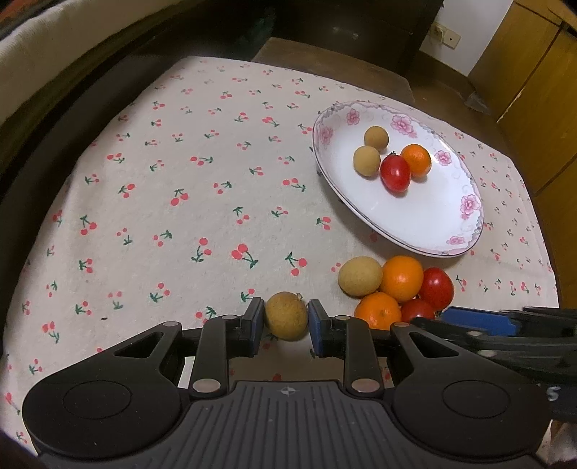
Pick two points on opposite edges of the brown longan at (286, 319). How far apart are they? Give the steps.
True size ≈ 2.9 cm
Opposite edges: (285, 291), (287, 341)
Size in pixels = √((287 - 285)² + (341 - 291)²) = 50 px
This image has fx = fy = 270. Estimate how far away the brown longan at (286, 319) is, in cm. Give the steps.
Distance = focal length × true size / size in pixels = 270 × 2.9 / 50 = 15.7 cm
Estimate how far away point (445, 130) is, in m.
0.33
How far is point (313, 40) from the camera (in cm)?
80.2
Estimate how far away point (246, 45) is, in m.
0.66
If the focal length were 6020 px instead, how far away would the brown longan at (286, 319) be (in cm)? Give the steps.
Distance = focal length × true size / size in pixels = 6020 × 2.9 / 50 = 349.2 cm
